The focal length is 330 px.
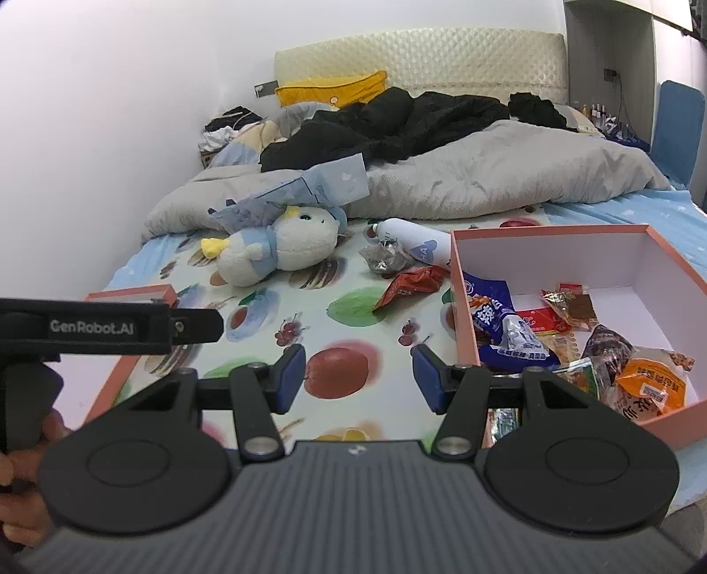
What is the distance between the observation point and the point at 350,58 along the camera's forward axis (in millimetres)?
1649

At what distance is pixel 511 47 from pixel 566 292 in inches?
71.26

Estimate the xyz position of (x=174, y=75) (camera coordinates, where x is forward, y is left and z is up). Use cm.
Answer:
(142.8, 107.3, 114.9)

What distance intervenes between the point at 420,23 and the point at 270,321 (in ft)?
6.390

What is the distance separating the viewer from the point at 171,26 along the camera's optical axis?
50.39 inches

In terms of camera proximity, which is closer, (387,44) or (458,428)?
(458,428)

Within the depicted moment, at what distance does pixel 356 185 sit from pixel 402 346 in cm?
32.8

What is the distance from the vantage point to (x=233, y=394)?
0.076 metres

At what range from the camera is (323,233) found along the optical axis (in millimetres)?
566

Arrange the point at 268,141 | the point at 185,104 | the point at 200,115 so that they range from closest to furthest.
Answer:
the point at 268,141
the point at 185,104
the point at 200,115

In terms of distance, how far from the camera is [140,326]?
111 millimetres

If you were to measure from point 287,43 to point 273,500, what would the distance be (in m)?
2.295

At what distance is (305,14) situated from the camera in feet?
5.156

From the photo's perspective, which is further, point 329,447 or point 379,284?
point 379,284

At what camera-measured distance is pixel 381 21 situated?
1.555 meters

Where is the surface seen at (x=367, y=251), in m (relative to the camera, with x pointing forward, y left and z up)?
(0.546, -0.013, 0.036)

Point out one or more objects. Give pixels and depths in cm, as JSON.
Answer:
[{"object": "pink box", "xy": [548, 232], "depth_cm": 39.9}]

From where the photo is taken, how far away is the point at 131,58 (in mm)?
1059
